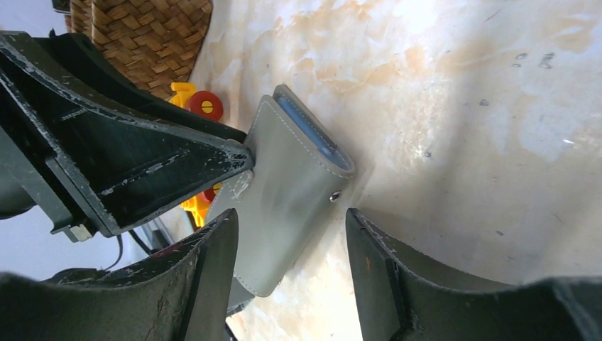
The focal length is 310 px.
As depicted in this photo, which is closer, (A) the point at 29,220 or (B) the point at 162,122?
(B) the point at 162,122

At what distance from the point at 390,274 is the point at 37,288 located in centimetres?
7.2

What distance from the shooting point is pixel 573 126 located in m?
0.084

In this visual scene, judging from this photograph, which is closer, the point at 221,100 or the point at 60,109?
the point at 60,109

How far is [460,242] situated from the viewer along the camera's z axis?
112mm

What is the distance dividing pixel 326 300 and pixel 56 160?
0.503ft

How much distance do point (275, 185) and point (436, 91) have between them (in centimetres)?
9.1

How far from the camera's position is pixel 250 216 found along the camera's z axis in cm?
18.3

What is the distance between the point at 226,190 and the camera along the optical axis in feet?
0.644

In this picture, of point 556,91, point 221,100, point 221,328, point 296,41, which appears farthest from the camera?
point 221,100

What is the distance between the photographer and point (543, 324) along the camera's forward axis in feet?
0.117

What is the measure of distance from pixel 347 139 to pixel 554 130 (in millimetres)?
80

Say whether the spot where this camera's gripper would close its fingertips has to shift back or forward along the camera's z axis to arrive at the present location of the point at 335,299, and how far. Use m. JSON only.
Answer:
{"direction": "forward", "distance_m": 0.021}

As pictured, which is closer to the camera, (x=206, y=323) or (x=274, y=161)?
(x=206, y=323)

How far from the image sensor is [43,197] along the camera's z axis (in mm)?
145

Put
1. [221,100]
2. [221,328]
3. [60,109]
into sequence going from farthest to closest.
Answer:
[221,100], [60,109], [221,328]

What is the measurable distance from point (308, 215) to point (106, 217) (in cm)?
10.1

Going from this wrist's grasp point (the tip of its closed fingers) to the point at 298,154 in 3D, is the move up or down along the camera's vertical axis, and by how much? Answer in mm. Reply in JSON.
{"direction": "up", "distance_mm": 29}

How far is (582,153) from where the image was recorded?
0.083 metres

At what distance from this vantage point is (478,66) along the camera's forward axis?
10.0 centimetres

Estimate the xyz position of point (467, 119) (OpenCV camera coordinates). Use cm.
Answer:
(5.7, -1.8, 10.5)

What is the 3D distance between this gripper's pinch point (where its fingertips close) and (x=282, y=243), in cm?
2.6

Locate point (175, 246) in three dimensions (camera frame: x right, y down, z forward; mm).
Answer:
(-40, 23, 97)

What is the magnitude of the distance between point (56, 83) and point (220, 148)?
0.248ft

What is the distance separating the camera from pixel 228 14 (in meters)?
0.222

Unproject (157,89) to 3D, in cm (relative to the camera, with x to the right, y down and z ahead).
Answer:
(-13.4, -7.8, 28.4)

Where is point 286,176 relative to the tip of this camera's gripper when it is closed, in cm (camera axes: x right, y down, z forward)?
(-0.4, -1.8, 0.9)
